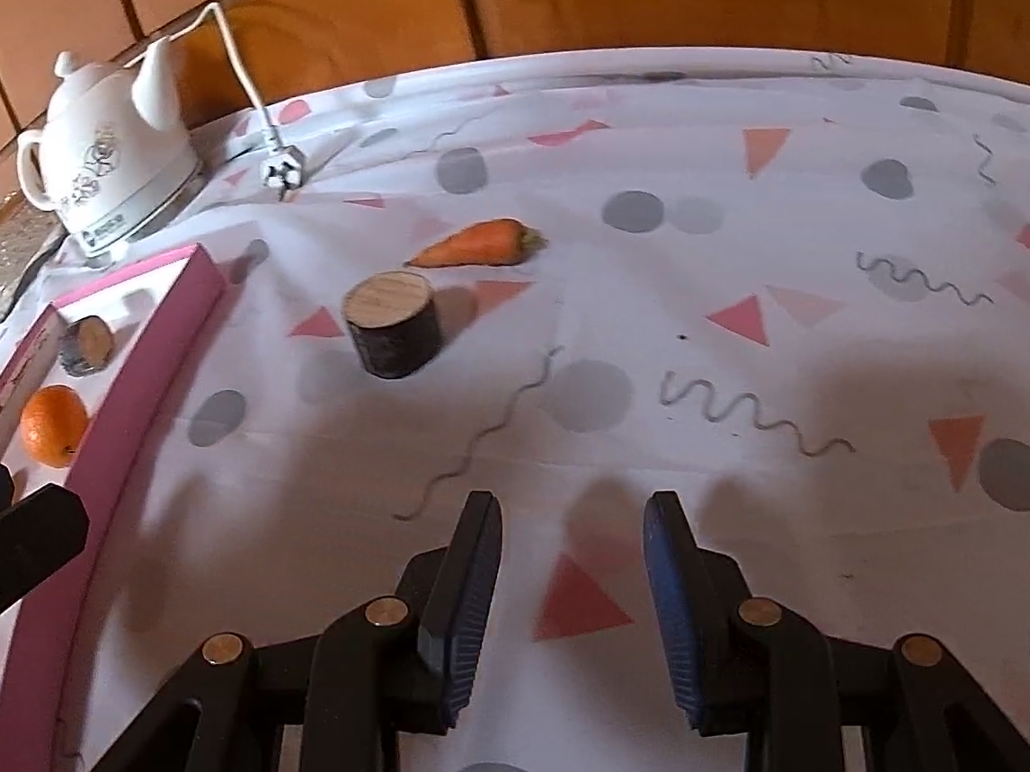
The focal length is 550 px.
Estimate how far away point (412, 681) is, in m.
0.066
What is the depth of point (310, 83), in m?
0.426
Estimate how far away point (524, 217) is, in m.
0.273
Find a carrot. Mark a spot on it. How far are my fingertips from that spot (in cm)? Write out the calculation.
Where the fingertips would meet: at (575, 510), depth ≈ 12.9 cm
Carrot: at (501, 240), depth ≈ 23.9 cm
Forward = object depth - fingertip depth = 23.9 - 12.9 = 11.0 cm
Right of the fingertips ≈ -3.2 cm
Down from the fingertips ≈ -8.8 cm
Distance = sqrt(forward^2 + right^2 + down^2) = sqrt(11.0^2 + (-3.2)^2 + (-8.8)^2) = 14.4 cm
